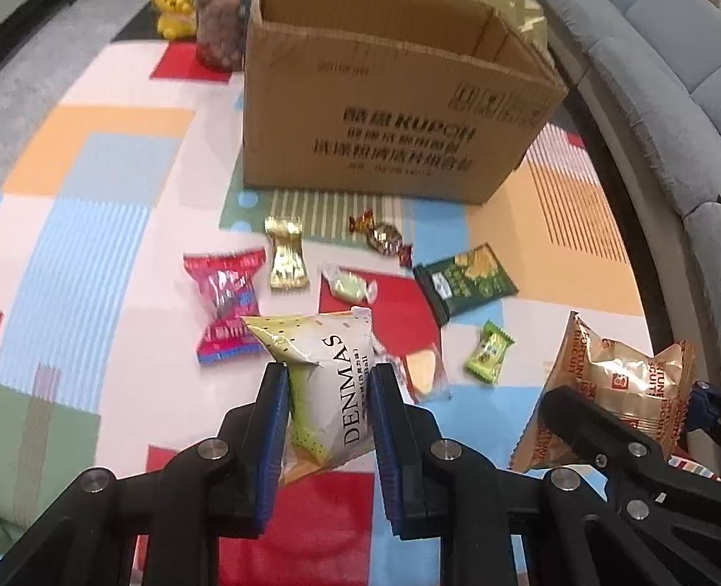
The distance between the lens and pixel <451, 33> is 32.6 centimetres.
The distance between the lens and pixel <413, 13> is 30.3 centimetres.
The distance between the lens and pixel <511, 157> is 30.4 centimetres.
